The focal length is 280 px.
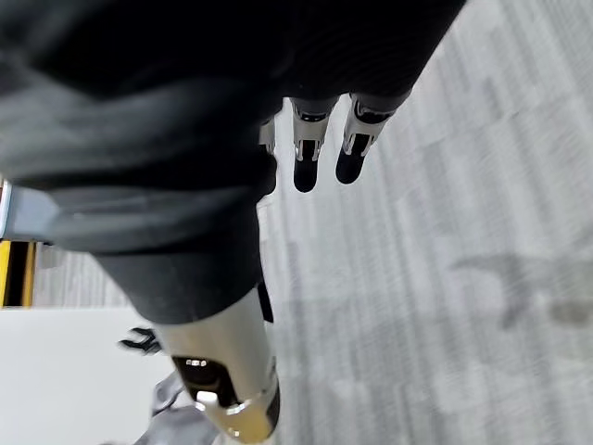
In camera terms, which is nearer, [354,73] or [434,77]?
[354,73]

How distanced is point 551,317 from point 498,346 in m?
0.085

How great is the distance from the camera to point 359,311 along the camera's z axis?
58.0 cm

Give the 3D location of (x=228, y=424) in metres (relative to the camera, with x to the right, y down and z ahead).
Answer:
(-0.019, 0.060, 0.088)

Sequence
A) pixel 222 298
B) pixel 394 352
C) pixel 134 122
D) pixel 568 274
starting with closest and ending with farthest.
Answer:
pixel 134 122 < pixel 222 298 < pixel 568 274 < pixel 394 352

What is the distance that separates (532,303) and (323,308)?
36.6 centimetres

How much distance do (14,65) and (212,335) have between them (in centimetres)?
6.2

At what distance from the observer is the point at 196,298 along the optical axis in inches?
2.59

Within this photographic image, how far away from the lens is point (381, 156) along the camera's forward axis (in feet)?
1.949

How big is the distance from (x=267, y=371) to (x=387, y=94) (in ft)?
0.305

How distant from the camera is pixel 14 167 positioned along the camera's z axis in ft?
0.159

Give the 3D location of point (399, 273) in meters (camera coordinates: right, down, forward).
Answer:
(0.214, 0.077, 0.541)

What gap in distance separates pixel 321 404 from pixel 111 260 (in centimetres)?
66.8

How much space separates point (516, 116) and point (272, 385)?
0.590 m

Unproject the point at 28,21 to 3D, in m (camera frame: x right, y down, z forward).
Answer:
(-0.034, -0.027, 0.035)

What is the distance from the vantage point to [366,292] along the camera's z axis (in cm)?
57.7

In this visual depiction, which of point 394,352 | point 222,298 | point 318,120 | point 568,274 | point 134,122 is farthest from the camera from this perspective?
point 394,352

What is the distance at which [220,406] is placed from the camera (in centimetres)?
8.2

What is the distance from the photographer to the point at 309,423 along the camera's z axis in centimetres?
62.2

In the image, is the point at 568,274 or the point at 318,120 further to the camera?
the point at 568,274

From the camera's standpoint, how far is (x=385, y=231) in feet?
1.864

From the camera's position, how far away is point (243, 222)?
0.214ft

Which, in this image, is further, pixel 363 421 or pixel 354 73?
pixel 363 421
